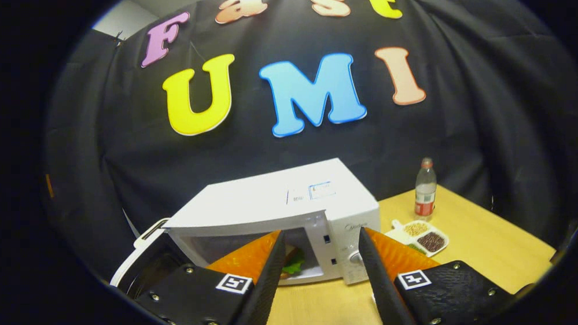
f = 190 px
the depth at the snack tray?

354 millimetres

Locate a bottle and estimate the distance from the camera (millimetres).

<425, 188>, 387 millimetres

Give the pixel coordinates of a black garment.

No black garment in this image

